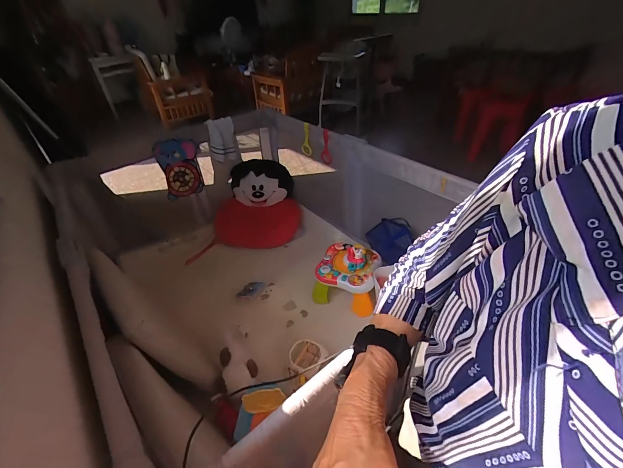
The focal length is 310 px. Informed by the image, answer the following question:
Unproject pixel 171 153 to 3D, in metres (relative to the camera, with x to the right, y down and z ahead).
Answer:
(-0.719, -0.411, 1.575)

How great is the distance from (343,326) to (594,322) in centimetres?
137.4

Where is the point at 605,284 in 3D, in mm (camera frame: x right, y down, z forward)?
(126, 22, 132)

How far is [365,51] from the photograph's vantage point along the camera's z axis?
166.3 centimetres

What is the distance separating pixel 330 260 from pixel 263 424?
0.991 metres

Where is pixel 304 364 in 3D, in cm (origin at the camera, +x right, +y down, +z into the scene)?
(-2.7, 53.8, 127.0)

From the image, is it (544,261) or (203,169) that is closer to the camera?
(544,261)

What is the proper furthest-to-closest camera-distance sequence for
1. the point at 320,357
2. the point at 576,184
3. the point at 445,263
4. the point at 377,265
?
the point at 377,265
the point at 320,357
the point at 445,263
the point at 576,184

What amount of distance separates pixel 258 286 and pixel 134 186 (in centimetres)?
152.5

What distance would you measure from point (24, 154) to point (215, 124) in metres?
1.001

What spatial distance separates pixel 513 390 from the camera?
17.1 centimetres

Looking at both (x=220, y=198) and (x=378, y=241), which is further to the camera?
(x=220, y=198)

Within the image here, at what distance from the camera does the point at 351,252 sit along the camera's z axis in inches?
54.69

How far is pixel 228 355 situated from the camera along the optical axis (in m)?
1.226

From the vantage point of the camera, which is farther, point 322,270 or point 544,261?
point 322,270

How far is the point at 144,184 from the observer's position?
237.9 centimetres

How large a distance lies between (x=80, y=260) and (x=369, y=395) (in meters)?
1.019

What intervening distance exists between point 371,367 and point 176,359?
37.79 inches

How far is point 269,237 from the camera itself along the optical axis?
1.964 meters

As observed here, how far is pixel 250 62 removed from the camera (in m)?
2.497

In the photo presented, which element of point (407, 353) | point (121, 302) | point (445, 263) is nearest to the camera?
point (445, 263)

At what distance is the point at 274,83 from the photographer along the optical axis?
2.195m

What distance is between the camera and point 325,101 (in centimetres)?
208.2
